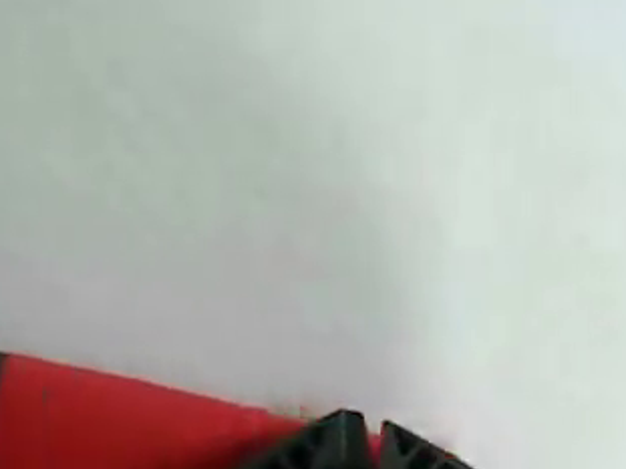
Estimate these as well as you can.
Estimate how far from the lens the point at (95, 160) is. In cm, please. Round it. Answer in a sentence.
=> Seen from the camera, the point at (95, 160) lies at a depth of 13 cm.
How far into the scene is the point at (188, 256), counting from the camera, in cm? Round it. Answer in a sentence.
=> Relative to the camera, the point at (188, 256) sits at a depth of 13 cm.
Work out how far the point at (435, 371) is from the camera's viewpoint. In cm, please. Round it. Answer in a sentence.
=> The z-distance from the camera to the point at (435, 371) is 13 cm.
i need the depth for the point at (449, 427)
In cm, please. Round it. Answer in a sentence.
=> The point at (449, 427) is at a depth of 13 cm.
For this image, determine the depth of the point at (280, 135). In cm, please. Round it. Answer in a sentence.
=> The point at (280, 135) has a depth from the camera of 12 cm.
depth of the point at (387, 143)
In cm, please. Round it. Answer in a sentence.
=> The distance between the lens and the point at (387, 143) is 12 cm.
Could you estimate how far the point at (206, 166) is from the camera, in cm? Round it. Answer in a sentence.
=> The estimated depth of the point at (206, 166) from the camera is 13 cm.
